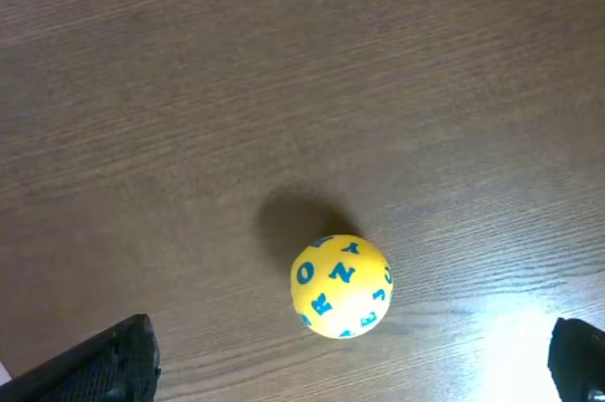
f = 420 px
gripper opening for the yellow ball seen at (340, 274): 6 cm
the yellow ball seen at (340, 274) distance from lens: 25 cm
